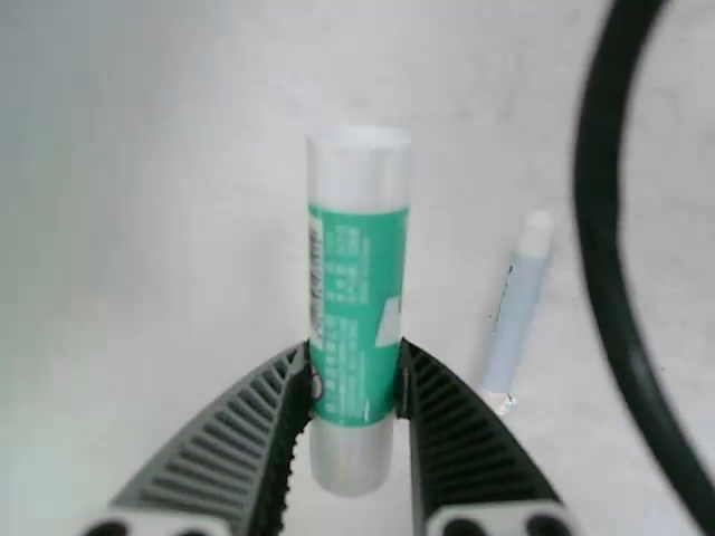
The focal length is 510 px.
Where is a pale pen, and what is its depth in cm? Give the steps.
Position in the image: (515, 318)
Edges: (499, 307), (533, 316)
Size in pixels = √((533 − 499)² + (316 − 307)²) = 35 px
Real size ≈ 1.3 cm
Distance = focal length × real size ÷ size in pixels = 510 × 1.3 ÷ 35 = 18.9 cm
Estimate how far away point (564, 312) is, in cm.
19.7
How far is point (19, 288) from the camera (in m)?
0.242
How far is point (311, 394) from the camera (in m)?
0.123
